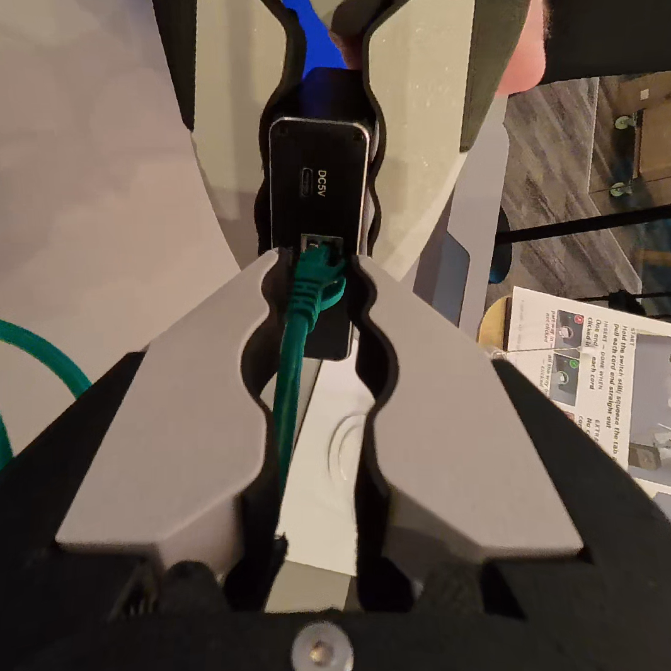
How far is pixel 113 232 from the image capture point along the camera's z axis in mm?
366

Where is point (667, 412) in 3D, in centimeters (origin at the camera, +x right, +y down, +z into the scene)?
(27.5, 6.2, 43.7)

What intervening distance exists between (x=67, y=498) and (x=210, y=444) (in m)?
0.020

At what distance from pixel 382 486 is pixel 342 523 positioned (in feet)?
1.621

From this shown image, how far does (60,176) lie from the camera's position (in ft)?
1.111

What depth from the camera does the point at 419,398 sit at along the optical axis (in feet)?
0.284

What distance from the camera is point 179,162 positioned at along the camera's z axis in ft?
1.336

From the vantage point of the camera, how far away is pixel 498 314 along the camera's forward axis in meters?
0.456

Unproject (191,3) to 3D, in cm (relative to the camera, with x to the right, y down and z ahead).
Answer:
(-3.9, -8.9, 13.0)

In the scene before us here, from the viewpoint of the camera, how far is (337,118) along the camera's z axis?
5.15 inches

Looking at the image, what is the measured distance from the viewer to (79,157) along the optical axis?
0.349 metres

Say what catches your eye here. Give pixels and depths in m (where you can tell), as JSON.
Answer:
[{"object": "plug", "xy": [320, 271], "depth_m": 0.141}, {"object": "cord", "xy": [290, 356]}, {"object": "switch", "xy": [315, 173], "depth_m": 0.138}]

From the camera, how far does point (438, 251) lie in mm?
698
